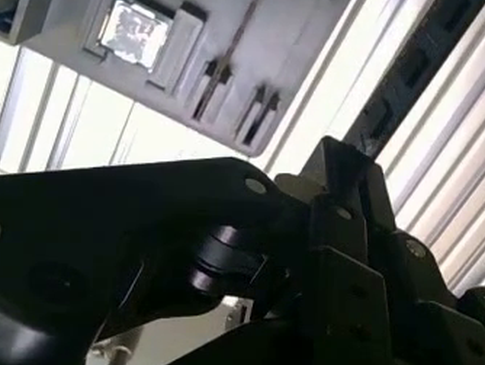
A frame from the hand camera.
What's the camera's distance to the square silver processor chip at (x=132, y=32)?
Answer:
Roughly 13.7 in
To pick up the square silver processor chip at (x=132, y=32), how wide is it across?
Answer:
Roughly 1.4 in
